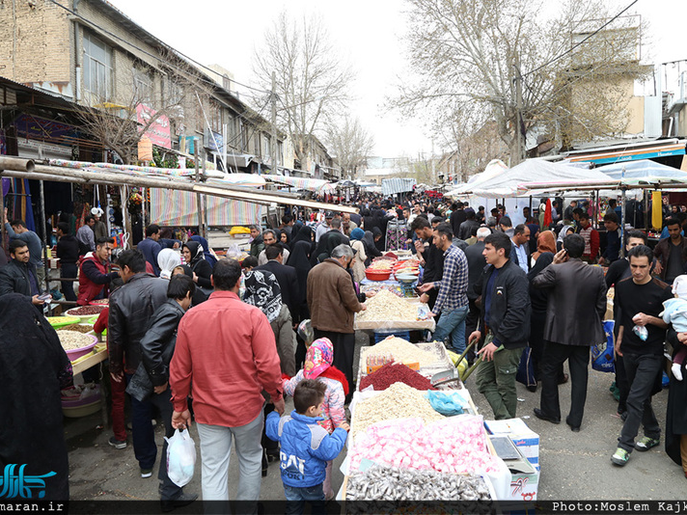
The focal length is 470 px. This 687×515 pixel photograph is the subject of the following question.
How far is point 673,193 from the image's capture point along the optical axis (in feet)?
59.0

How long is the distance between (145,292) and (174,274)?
0.35 m

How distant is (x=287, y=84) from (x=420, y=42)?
49.1 feet

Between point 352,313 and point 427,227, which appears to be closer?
point 352,313

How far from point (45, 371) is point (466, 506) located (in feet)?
10.1

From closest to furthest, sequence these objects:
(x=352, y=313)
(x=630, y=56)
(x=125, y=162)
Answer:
(x=352, y=313) < (x=125, y=162) < (x=630, y=56)

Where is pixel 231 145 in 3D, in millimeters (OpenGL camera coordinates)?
(-7477, 7491, -31475)

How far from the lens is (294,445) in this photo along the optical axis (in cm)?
324

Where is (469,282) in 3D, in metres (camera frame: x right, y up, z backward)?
(1.92, -0.37, -7.11)

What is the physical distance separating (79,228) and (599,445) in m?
14.2

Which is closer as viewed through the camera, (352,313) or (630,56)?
(352,313)

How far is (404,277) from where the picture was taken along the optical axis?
8.79m

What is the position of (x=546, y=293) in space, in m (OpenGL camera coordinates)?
(2.48, -0.44, -5.68)

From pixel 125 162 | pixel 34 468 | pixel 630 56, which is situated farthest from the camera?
pixel 630 56

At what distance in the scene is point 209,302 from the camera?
131 inches

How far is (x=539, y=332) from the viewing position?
19.6ft

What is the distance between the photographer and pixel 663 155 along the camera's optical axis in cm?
1499

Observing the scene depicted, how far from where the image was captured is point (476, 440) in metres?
3.33

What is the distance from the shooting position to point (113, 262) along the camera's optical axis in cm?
804

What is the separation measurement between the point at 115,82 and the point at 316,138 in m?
29.7

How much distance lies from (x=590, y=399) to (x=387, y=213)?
15646 millimetres

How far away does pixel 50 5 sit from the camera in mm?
15118

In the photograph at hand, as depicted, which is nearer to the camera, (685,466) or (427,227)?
(685,466)
